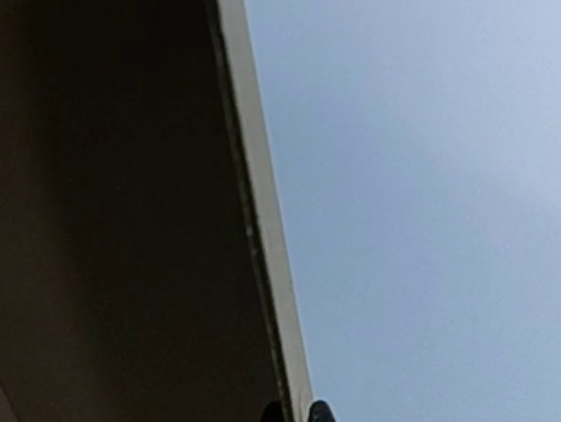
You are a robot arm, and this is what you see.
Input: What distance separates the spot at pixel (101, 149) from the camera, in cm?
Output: 17.3 centimetres
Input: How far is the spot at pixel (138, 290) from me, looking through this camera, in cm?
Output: 18.8 centimetres
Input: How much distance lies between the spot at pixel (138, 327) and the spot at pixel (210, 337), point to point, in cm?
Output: 3.0 centimetres
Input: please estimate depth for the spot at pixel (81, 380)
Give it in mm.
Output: 214 millimetres
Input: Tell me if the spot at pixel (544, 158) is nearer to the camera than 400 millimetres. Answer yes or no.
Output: No
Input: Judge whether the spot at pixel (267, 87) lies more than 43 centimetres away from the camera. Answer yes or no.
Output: Yes
